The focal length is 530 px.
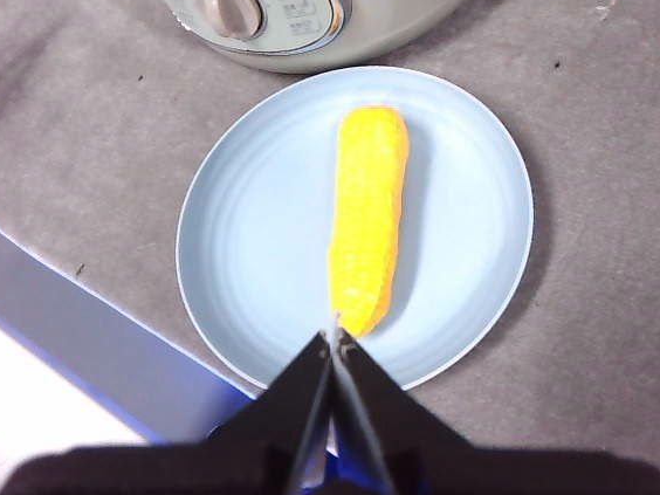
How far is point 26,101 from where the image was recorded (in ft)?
1.442

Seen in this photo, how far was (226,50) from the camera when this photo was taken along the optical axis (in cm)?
33.3

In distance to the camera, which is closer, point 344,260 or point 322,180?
point 344,260

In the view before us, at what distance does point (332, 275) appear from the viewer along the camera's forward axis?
27.0 centimetres

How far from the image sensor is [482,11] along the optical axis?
1.137 ft

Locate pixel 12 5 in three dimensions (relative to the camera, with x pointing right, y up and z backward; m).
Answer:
(-0.301, 0.230, -0.500)

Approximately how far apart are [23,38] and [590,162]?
1.565 feet

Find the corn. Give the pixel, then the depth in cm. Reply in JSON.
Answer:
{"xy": [369, 217], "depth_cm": 27.3}

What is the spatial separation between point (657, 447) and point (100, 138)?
1.302 ft

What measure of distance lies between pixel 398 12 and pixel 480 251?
0.470 ft

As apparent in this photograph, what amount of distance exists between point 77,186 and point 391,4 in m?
0.254

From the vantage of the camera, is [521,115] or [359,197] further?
[521,115]

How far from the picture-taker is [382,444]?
0.262 feet

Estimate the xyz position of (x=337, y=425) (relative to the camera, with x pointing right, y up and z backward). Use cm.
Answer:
(0.2, -3.7, -11.1)

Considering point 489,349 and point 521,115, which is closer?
point 489,349

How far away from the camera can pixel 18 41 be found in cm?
47.5

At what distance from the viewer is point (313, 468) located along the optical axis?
10.0cm

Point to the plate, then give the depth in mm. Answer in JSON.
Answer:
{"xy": [241, 232], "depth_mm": 326}

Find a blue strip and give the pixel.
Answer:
(78, 325)

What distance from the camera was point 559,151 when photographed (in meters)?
0.295
